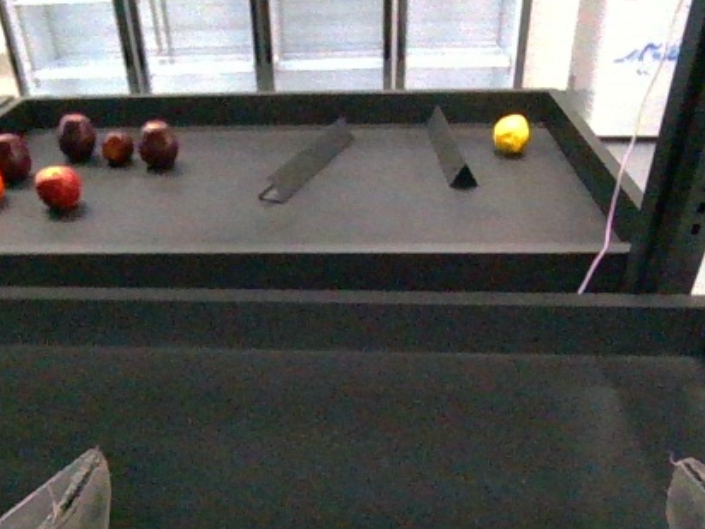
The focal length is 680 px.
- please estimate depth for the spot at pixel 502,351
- 805 millimetres.
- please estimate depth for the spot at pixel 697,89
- 731 millimetres.
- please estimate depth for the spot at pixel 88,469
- 86 millimetres.
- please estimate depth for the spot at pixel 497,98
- 1561 millimetres.
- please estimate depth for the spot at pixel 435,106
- 1570 millimetres.
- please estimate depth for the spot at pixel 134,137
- 1503 millimetres.
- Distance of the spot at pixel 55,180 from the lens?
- 1162 millimetres.
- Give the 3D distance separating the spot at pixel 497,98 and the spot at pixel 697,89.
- 852 millimetres.
